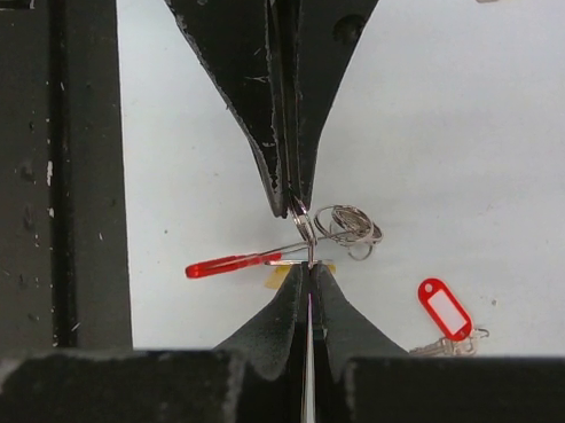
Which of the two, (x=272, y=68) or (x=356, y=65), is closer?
(x=272, y=68)

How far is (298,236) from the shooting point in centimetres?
30.1

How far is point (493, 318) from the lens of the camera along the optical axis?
311 millimetres

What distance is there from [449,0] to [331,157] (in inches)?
6.62

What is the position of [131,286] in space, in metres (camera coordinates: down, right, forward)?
(0.046, -0.093, 0.282)

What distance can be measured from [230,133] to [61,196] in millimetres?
114

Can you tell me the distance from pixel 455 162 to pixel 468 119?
37 millimetres

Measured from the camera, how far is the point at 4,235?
0.274 m

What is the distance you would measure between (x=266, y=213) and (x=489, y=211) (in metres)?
0.167

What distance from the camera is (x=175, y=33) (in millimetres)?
312

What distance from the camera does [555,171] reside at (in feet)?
1.112

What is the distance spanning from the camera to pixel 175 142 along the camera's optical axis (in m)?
0.300

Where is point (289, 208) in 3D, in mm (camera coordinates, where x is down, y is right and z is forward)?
(-1, 3, 162)

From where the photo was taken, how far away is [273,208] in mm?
162

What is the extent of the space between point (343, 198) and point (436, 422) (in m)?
0.283

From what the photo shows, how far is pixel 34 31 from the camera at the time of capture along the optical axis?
0.971ft

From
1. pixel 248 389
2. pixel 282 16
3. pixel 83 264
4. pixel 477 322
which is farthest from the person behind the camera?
pixel 477 322

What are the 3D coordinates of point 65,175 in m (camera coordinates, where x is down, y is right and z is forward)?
(-0.022, -0.137, 0.293)

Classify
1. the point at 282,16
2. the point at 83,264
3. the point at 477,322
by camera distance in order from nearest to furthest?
the point at 282,16
the point at 83,264
the point at 477,322

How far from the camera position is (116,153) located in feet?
0.983

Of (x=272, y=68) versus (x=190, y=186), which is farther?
(x=190, y=186)

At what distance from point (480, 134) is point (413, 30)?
9.6 cm
